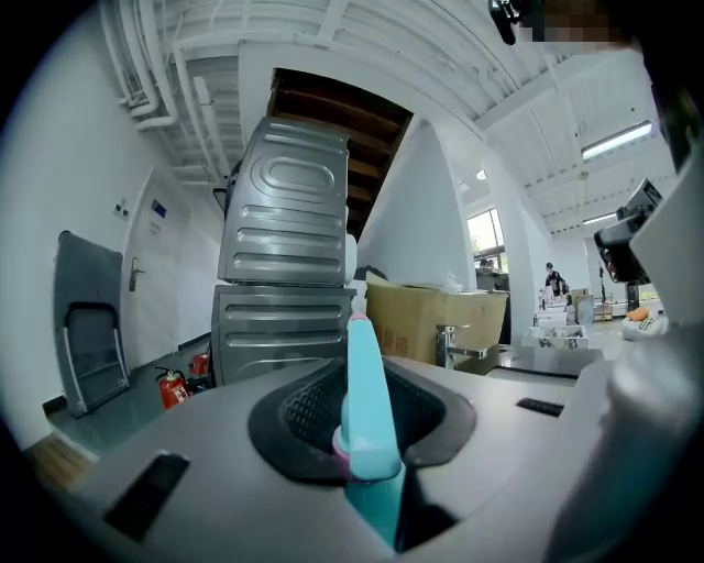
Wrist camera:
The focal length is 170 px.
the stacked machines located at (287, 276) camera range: 572 mm.
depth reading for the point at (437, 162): 1119 mm.
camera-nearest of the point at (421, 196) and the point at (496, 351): The point at (496, 351).
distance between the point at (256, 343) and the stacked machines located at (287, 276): 259 mm.
